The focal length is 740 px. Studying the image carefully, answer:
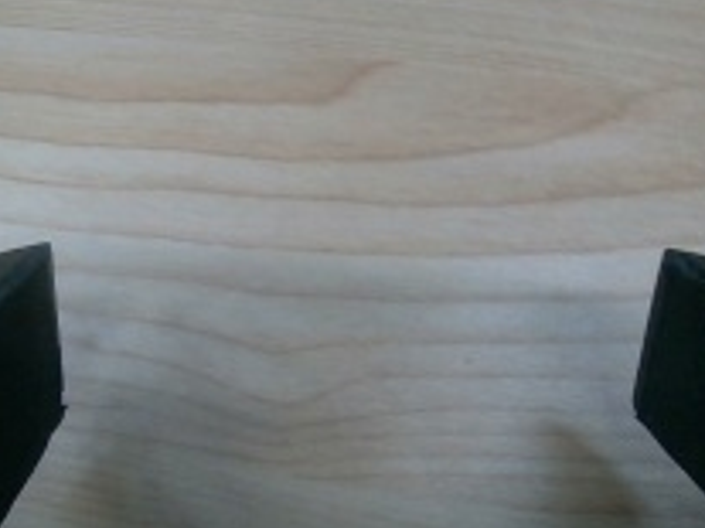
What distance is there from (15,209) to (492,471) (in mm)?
91

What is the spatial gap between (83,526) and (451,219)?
77 mm

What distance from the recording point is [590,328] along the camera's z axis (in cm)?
12.2

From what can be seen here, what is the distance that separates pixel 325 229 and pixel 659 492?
0.209ft

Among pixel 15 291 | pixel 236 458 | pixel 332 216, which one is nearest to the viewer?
pixel 15 291

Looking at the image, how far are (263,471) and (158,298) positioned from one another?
3.4cm

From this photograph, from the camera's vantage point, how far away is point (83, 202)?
0.420 ft

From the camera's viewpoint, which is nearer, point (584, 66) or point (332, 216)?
point (332, 216)

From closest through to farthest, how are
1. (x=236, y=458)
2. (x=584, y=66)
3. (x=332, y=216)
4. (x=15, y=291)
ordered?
(x=15, y=291)
(x=236, y=458)
(x=332, y=216)
(x=584, y=66)

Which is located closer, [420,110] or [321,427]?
[321,427]

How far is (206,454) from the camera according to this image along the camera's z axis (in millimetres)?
106

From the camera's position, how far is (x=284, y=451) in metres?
0.107

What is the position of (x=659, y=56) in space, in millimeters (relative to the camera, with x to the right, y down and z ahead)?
(61, -42, 156)

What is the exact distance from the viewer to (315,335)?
0.117 m

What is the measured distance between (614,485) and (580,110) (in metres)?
0.072

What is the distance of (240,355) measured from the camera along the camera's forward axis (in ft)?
0.377

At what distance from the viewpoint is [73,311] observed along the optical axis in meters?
0.117

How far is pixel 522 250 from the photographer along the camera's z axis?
0.129m

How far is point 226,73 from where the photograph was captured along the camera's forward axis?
5.78 inches

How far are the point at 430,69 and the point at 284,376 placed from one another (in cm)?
7.2

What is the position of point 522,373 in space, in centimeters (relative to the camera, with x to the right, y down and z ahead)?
(2.6, 1.7, 11.7)

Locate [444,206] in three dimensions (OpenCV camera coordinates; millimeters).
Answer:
(16, -10, 132)

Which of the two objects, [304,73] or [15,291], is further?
[304,73]
